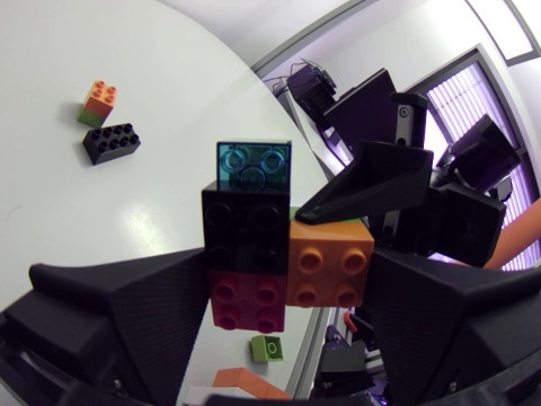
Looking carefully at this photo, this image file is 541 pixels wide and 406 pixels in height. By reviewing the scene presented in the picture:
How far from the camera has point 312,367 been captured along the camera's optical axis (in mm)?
277

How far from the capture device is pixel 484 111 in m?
1.81

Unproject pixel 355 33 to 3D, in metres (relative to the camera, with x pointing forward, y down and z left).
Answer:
(1.650, -1.358, -0.675)

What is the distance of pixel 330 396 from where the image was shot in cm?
24.4

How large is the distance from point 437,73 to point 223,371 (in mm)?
2599

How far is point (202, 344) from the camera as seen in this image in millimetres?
220

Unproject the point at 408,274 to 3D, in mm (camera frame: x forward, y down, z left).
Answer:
(69, 23, -42)

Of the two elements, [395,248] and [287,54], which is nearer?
[395,248]

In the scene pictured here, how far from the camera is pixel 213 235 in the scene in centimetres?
9.7

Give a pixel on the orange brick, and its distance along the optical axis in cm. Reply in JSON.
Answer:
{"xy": [330, 262], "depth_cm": 9.7}

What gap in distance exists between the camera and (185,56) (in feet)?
1.67

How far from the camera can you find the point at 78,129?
0.21 metres

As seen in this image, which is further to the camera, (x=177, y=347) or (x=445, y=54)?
(x=445, y=54)

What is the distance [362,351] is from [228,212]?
291mm

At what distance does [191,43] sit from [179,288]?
27.43 inches

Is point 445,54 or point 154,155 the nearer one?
point 154,155

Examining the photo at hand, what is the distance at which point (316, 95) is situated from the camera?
4.574 ft

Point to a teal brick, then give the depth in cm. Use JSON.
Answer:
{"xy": [254, 171], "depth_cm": 9.9}

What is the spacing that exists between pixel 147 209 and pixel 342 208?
0.22 metres
